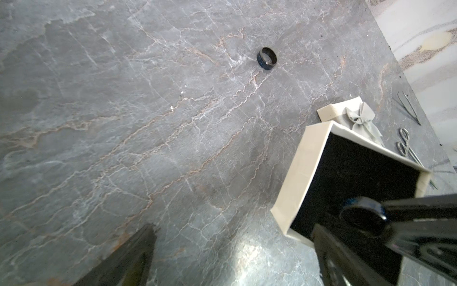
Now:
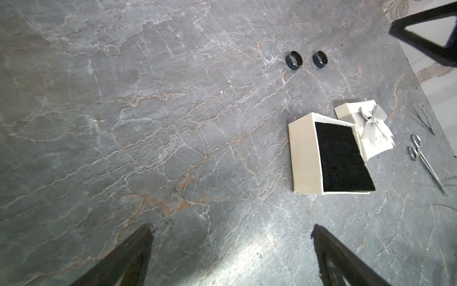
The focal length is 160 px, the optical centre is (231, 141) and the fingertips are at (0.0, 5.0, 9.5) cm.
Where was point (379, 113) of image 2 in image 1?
[366, 112]
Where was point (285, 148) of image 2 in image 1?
[261, 168]
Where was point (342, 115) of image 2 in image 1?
[326, 119]
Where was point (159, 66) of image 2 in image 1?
[73, 82]
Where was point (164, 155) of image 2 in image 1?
[83, 211]
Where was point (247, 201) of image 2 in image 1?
[212, 249]
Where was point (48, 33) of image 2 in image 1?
out of view
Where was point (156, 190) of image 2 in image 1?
[70, 267]
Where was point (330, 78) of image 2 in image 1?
[311, 75]
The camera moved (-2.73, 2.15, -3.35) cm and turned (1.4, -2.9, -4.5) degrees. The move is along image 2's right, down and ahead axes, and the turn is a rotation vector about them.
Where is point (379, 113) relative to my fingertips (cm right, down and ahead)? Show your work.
Same point in image 1: (366, 112)
Lens distortion: small
Corrected for the turn = (366, 112) rotated by (-1.4, 2.9, 4.5) degrees = (382, 126)
Disparity in y = 126 - 113 = 13 px
Pixels from centre = 126 - 141 = -15 px
Depth = (focal length · move down - pixels from centre · move ahead) / disparity = (160 · 2.15 - (-15) · (-3.35)) / 13 = (344 - 50.25) / 13 = 293.75 / 13 = 22.6 cm
Right of the camera ≈ 20.8 cm
Down from the camera ≈ -3.6 cm
Offset = (right, down, depth) - fingertips = (20.8, -3.6, 22.6) - (0.0, 5.0, 9.5) = (20.8, -8.6, 13.1) cm
Between the fingers? no
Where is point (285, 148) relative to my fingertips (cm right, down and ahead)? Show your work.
Same point in image 1: (261, 168)
Lens distortion: small
Corrected for the turn = (261, 168) rotated by (-1.4, 2.9, 4.5) degrees = (267, 175)
Disparity in y = 175 - 148 = 27 px
Pixels from centre = 175 - 141 = 34 px
Depth = (focal length · move down - pixels from centre · move ahead) / disparity = (160 · 2.15 - 34 · (-3.35)) / 27 = (344 - (-113.9)) / 27 = 457.9 / 27 = 17.0 cm
Right of the camera = (x - centre x) · depth / focal length = (285 - 231) · 17.0 / 160 = 5.7 cm
Down from the camera = (y - centre y) · depth / focal length = (148 - 141) · 17.0 / 160 = 0.7 cm
Offset = (right, down, depth) - fingertips = (5.7, 0.7, 17.0) - (0.0, 5.0, 9.5) = (5.7, -4.3, 7.5) cm
Between the fingers? no
